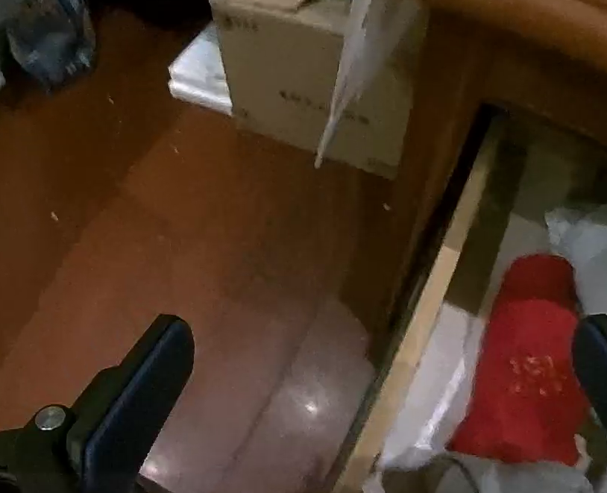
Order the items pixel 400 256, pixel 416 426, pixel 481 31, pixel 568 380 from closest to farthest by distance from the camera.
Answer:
pixel 481 31 → pixel 568 380 → pixel 416 426 → pixel 400 256

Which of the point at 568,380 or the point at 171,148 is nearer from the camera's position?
the point at 568,380

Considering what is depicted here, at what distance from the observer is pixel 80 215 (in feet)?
2.074

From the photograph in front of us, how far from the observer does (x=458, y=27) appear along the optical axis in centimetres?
15.7

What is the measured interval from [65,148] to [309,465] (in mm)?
603

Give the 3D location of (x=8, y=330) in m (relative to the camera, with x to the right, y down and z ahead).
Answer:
(-0.430, 0.132, 0.559)

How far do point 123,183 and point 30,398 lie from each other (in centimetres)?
34.1

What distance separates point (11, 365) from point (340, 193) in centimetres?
53.5

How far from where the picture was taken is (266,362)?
21.03 inches

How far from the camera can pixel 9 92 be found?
76.2 centimetres

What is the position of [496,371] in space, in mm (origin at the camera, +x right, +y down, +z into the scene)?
(104, 72, 233)

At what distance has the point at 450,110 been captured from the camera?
0.200 m

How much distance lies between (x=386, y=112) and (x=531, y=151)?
8.79 inches

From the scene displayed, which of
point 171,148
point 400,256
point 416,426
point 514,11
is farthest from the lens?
point 171,148

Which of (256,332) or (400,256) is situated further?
(256,332)

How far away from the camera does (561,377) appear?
21.4cm

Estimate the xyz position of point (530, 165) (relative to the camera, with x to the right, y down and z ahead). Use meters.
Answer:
(0.174, -0.060, 0.319)

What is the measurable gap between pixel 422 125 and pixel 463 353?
5.69 inches

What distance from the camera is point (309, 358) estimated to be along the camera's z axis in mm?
533

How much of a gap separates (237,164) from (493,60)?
52.4cm

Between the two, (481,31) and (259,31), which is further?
(259,31)

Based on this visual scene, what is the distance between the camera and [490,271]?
29.0cm

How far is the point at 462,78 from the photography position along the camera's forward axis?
0.590 ft
